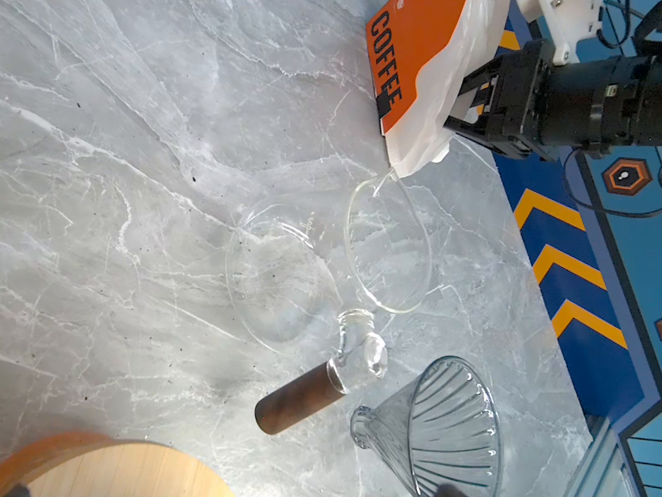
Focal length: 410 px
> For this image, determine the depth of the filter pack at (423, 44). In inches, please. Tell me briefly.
Seen from the camera, the filter pack at (423, 44) lies at a depth of 17.1 in.
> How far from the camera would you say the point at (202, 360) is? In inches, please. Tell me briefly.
Looking through the camera, the point at (202, 360) is about 10.4 in away.
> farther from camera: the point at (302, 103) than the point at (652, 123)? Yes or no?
yes
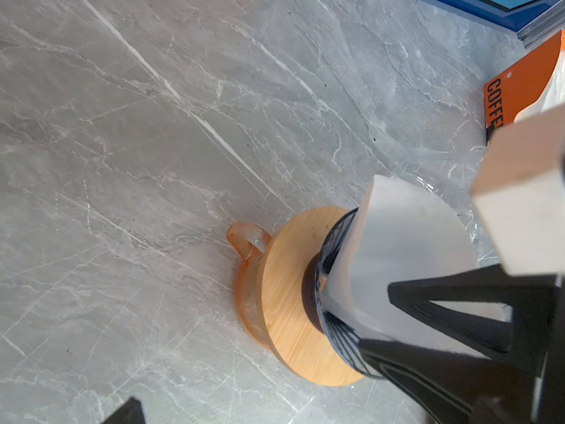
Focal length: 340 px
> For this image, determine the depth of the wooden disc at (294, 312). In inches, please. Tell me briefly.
Seen from the camera, the wooden disc at (294, 312) lies at a depth of 8.8 in.
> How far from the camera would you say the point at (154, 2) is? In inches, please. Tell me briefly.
Looking through the camera, the point at (154, 2) is about 13.6 in away.
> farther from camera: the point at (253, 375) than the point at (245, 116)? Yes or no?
no
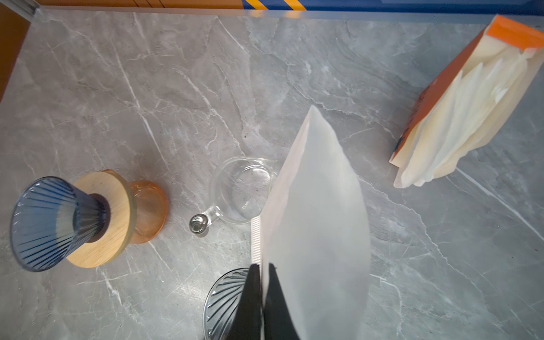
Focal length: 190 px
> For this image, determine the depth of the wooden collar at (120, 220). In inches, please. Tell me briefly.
Seen from the camera, the wooden collar at (120, 220) lies at a depth of 9.9 in.
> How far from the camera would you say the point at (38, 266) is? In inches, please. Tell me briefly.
Looking through the camera, the point at (38, 266) is about 7.7 in away.
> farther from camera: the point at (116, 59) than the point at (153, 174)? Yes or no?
yes
